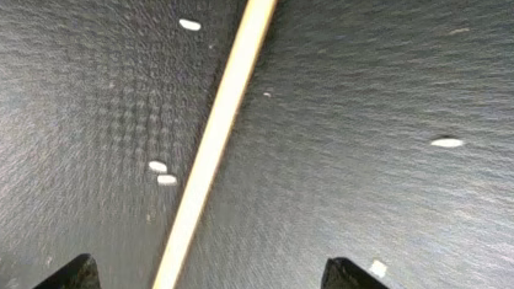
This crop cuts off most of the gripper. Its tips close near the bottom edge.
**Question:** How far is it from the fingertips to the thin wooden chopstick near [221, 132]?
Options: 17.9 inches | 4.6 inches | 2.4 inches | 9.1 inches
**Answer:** 2.4 inches

